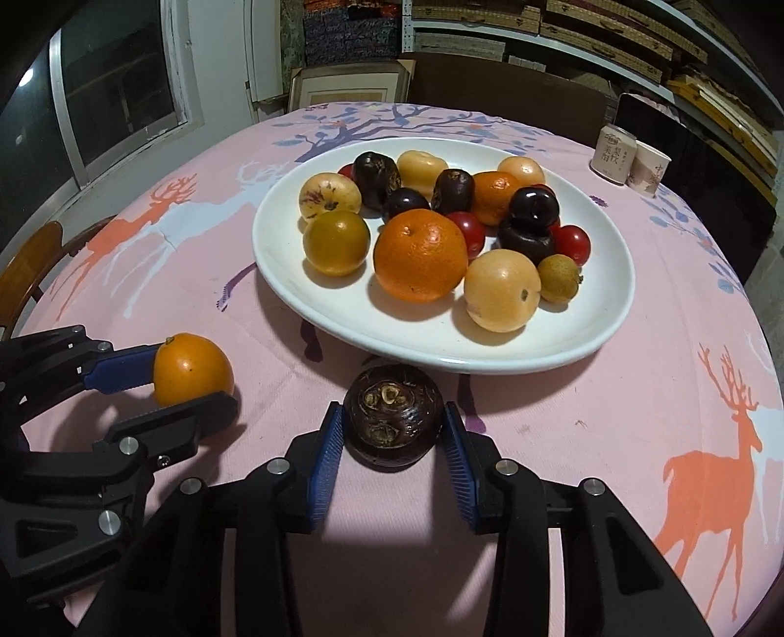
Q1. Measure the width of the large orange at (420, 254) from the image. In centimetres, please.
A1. ~4.5 centimetres

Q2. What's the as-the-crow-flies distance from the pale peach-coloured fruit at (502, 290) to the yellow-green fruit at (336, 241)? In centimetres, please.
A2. ~8.5 centimetres

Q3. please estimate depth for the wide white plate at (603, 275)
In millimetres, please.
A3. ~162 millimetres

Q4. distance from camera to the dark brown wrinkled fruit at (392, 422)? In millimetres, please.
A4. ~107 millimetres

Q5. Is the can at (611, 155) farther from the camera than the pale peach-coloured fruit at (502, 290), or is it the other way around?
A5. the can

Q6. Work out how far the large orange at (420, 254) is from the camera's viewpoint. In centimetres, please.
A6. ~13.1 centimetres

